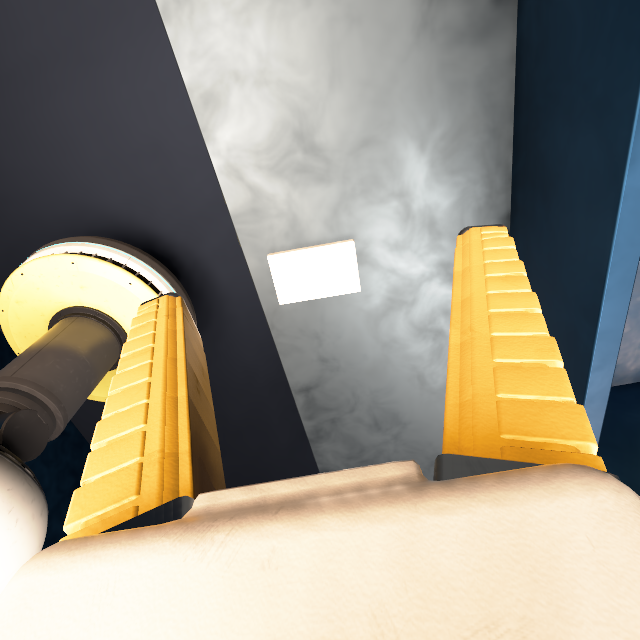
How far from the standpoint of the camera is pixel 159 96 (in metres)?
0.901

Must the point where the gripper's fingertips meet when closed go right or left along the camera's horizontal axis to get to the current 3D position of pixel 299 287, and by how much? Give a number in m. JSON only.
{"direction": "left", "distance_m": 0.027}

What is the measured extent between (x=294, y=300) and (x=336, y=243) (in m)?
0.094

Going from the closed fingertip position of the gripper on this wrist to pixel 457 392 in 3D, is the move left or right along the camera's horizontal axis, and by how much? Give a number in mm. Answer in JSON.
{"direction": "right", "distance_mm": 29}

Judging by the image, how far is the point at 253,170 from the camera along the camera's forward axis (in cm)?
41.2

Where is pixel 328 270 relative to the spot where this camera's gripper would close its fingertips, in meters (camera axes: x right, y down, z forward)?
(0.011, -0.048, 0.295)

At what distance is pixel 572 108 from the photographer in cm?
29.8

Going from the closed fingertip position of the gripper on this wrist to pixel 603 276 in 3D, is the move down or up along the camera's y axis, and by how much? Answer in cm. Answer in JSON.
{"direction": "up", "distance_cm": 2.1}

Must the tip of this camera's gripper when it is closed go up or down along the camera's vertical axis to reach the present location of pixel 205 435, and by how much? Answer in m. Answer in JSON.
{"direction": "down", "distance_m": 0.046}

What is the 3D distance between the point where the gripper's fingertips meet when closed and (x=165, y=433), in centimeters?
10.0

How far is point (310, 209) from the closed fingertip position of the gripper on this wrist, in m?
0.292

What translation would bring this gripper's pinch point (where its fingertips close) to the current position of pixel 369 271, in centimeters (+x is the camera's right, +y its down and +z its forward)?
(6.4, -4.9, 30.8)

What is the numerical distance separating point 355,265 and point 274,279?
0.344 feet

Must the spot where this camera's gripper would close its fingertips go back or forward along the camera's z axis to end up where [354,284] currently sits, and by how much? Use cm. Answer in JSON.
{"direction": "forward", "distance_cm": 30.6}

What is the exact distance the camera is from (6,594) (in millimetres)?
47

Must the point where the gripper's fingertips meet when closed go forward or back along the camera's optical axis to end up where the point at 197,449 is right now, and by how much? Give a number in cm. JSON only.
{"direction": "back", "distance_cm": 8.2}

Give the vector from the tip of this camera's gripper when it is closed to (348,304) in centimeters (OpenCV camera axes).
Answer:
(3.9, -0.7, 33.1)

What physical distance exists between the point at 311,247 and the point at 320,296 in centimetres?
6.7

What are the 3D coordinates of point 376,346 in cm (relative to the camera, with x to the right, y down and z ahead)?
(8.3, 3.9, 53.5)

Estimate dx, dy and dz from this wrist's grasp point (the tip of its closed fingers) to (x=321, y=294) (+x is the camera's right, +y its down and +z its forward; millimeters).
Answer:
(2, -19, 312)
